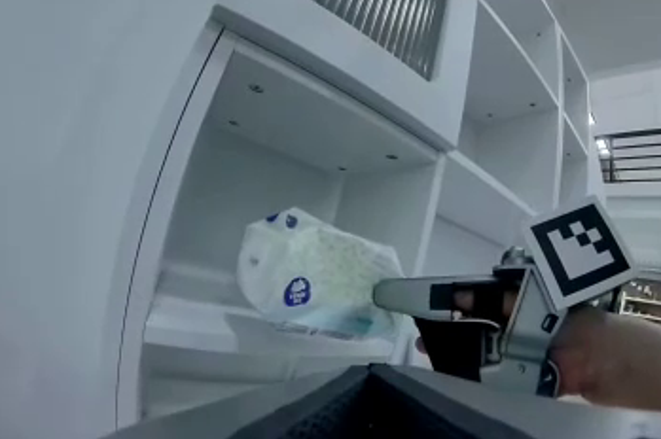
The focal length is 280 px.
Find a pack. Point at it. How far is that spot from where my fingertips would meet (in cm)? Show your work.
Where the fingertips would meet: at (380, 348), depth ≈ 11.0 cm
Pack: at (311, 279), depth ≈ 21.3 cm
Forward = object depth - fingertip depth = 21.3 - 11.0 = 10.3 cm
Right of the fingertips ≈ -4.5 cm
Down from the fingertips ≈ -0.6 cm
Total distance = √(forward² + right² + down²) = √(10.3² + (-4.5)² + (-0.6)²) = 11.3 cm
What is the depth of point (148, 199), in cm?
17.9
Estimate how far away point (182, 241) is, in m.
0.385
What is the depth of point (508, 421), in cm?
6.1
